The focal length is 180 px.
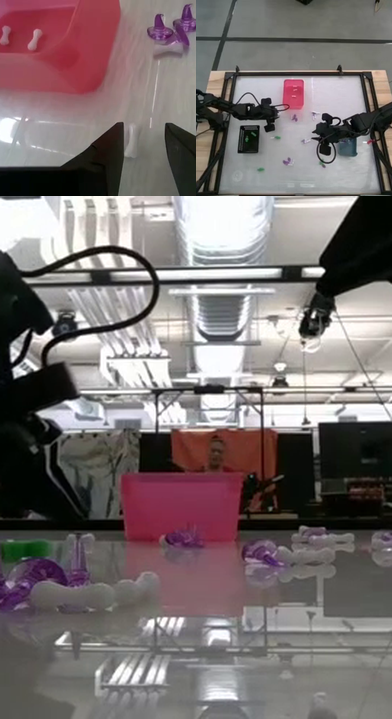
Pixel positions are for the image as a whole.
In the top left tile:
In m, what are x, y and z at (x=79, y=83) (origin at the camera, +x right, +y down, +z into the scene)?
(-0.013, -0.011, 0.137)

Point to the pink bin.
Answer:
(35,49)

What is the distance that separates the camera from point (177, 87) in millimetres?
129

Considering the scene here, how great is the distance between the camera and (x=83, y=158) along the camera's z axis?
0.064 meters

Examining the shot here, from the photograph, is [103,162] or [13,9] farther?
[13,9]

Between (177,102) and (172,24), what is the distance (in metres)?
0.077

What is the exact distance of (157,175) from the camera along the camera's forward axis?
4.44 inches

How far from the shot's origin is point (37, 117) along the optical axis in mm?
169

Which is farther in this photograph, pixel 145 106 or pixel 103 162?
pixel 145 106

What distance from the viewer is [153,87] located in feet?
0.451

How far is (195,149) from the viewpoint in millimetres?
65

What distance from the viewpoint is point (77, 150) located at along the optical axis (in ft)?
0.466

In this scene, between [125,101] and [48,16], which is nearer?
[125,101]

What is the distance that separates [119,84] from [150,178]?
77mm

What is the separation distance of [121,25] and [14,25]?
0.452 ft

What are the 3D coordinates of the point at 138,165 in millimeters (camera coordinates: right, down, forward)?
(28, 47, 120)

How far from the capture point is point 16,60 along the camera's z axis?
108 mm

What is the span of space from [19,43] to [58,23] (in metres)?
0.050
